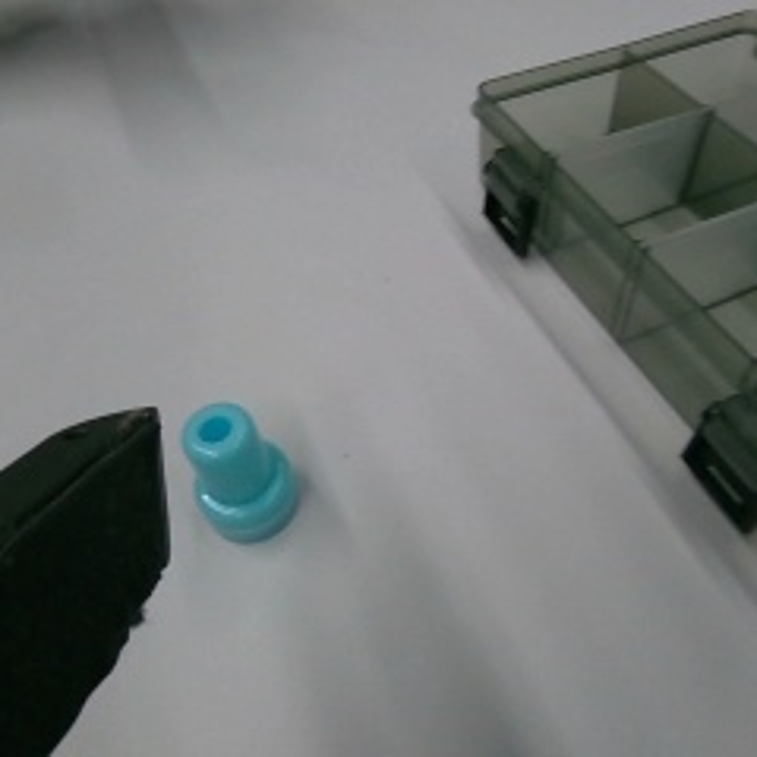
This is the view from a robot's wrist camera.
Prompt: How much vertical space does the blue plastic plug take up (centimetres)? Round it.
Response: 4

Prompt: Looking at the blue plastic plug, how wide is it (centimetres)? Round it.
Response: 2

